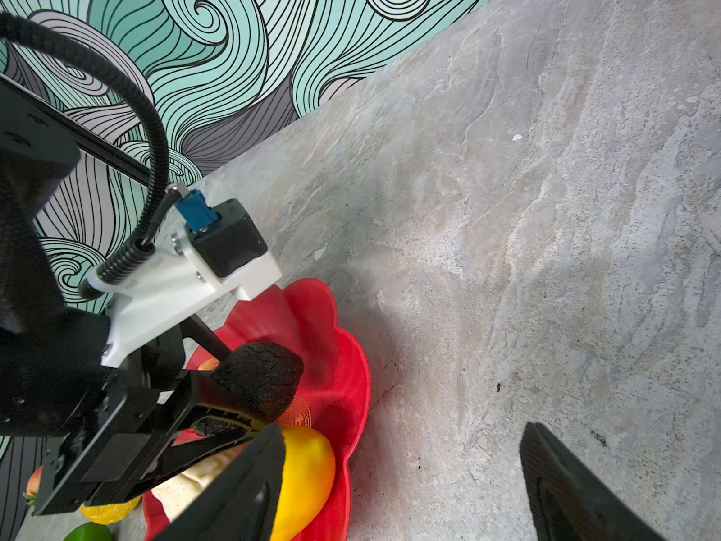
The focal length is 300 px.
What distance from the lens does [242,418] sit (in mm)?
216

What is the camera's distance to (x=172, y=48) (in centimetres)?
56.2

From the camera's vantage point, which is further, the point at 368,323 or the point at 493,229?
the point at 368,323

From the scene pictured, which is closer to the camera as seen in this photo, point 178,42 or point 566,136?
point 566,136

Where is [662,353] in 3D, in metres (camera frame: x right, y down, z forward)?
(0.171, 0.044, 0.151)

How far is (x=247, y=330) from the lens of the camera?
342 mm

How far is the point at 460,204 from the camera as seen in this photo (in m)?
0.280

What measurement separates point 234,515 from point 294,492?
164 millimetres

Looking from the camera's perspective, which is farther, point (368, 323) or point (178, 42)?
point (178, 42)

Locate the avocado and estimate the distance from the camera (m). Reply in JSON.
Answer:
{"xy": [261, 379], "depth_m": 0.234}

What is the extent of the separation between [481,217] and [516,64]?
0.606 ft

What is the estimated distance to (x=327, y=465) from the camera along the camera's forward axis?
22.3 cm

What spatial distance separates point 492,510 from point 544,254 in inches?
6.38

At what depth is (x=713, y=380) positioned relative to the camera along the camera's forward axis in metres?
0.135

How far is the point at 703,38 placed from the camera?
0.200 metres

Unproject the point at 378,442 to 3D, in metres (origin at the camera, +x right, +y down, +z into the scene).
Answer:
(0.016, 0.124, 0.237)

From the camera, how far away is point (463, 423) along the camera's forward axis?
204 mm

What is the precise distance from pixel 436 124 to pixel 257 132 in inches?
18.12
